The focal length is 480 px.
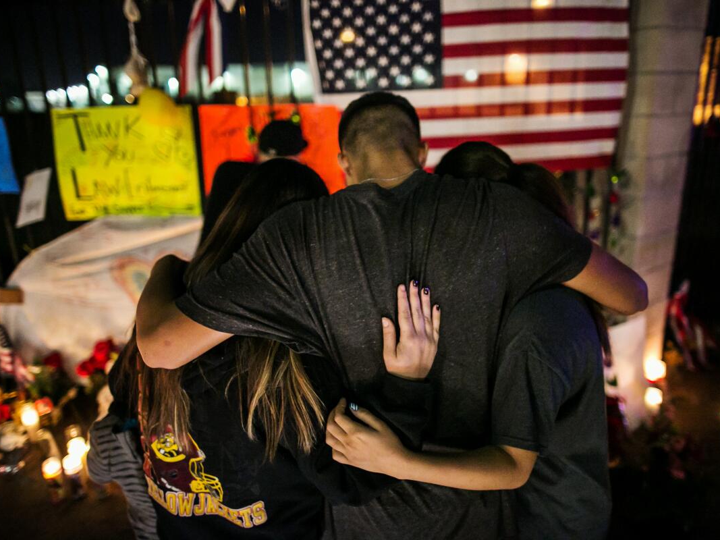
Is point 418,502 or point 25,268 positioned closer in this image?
point 418,502

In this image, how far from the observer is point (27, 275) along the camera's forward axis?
13.8 ft

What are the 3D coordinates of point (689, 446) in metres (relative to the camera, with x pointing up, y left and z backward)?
(-1.15, -2.15, -3.07)

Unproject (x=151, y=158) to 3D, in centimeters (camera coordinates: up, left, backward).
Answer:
(86, 162, -381)

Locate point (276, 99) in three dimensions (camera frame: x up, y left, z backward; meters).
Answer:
(1.28, 0.63, -3.66)

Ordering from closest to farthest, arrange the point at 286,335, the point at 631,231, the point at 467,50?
the point at 286,335 → the point at 467,50 → the point at 631,231

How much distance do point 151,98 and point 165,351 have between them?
2.58 meters

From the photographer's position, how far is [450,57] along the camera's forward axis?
126 inches

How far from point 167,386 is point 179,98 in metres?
2.81

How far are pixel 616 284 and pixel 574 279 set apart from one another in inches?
7.8

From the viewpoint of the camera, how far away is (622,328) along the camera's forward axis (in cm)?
358

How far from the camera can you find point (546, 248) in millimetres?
1376

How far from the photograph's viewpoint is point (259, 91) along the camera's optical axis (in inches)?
148

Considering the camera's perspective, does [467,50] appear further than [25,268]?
No

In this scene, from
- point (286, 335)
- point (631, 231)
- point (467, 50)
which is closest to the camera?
point (286, 335)

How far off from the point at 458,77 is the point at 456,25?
1.05 feet

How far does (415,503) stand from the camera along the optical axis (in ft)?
5.25

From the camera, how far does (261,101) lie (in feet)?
12.0

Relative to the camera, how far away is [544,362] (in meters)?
1.43

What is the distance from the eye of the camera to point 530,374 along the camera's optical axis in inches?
56.9

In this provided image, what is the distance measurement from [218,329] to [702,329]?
191 inches

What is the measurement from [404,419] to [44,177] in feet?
12.8

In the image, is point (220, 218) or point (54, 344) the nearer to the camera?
point (220, 218)
